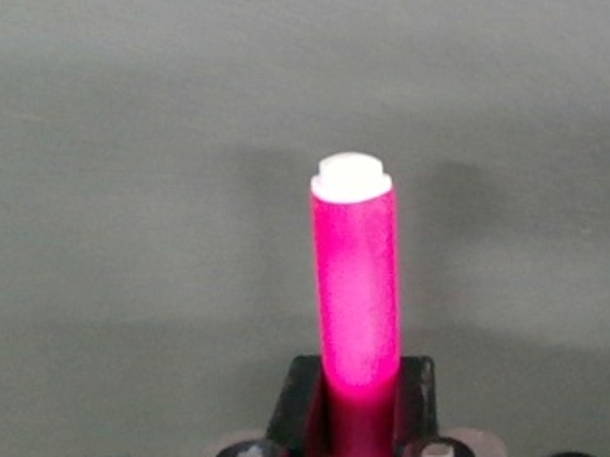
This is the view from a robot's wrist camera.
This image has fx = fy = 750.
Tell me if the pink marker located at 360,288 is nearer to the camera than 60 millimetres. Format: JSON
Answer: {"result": false}
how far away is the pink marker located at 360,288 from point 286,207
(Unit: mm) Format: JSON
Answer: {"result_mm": 55}
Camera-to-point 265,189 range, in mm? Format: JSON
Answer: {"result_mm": 179}
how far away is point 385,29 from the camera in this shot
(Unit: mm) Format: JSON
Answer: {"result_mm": 162}
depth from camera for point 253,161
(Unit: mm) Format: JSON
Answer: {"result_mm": 177}
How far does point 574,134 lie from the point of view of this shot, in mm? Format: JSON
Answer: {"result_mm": 163}
